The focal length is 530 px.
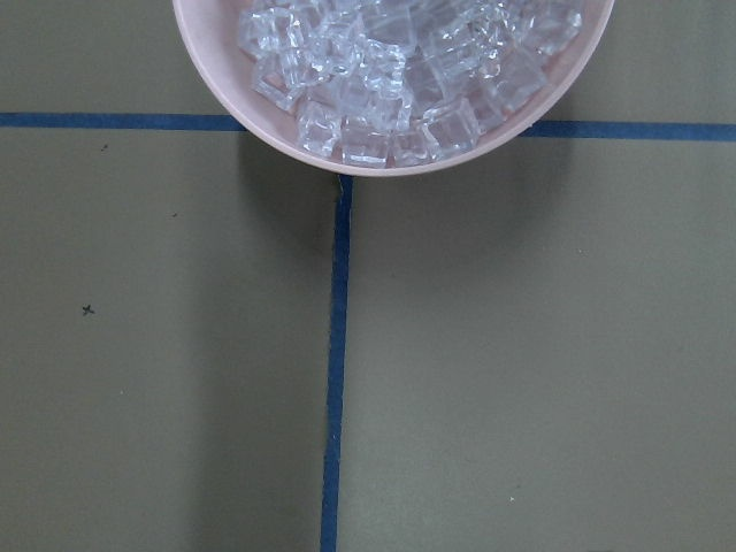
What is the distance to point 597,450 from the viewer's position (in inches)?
12.80

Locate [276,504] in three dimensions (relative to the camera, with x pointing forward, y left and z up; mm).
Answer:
(341, 60, -148)

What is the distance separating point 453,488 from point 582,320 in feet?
0.430

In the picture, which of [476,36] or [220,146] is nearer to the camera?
[476,36]

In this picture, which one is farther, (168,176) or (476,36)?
(168,176)

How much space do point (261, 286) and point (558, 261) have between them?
0.186 metres

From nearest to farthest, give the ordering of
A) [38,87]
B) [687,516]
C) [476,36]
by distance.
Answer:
[476,36] < [687,516] < [38,87]

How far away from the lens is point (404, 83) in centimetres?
27.2

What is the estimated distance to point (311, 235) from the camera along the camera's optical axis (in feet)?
1.110

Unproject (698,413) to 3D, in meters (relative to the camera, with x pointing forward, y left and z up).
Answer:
(0.320, -0.199, -0.084)

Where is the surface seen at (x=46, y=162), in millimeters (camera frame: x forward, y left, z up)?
(353, 215, 74)

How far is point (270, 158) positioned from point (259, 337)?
0.115 meters

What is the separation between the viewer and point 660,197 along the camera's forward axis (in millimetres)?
321

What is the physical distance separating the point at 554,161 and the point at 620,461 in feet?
0.616

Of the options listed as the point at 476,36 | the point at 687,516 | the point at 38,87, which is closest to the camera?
the point at 476,36

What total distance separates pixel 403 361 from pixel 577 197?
0.148 m

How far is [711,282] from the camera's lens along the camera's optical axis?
31.9 cm

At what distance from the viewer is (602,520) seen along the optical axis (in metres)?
0.325

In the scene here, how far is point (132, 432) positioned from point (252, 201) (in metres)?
0.171

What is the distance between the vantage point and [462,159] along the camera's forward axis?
0.237 meters

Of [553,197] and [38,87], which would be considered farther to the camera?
[38,87]

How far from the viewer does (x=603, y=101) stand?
12.76 inches

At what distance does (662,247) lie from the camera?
1.054 feet
